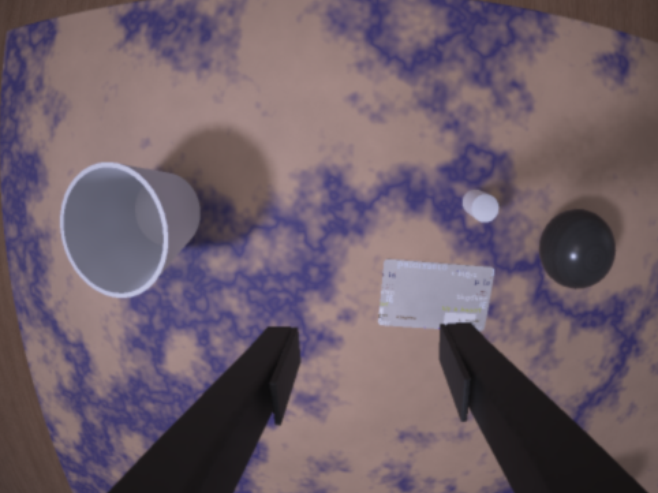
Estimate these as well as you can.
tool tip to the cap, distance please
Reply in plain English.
Right now, the cap is 6.7 in from the gripper tips.

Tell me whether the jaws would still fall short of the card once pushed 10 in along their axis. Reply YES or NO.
NO

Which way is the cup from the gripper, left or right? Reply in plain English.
Relative to the gripper, the cup is on the left.

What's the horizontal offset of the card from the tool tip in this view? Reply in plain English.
To line the gripper up with the card, it needs to move 2.0 in to the right.

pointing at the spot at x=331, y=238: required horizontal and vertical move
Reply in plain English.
To face the spot at x=331, y=238 head-on, the hand should translate 1.1 in to the left and 0.1 in up.

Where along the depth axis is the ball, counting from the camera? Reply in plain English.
The camera sees the ball at a depth of 10.1 in.

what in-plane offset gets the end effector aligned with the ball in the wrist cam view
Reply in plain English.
In the plane normal to the approach direction, the tool must move to align with the ball by 5.4 in to the right and 0.2 in up.

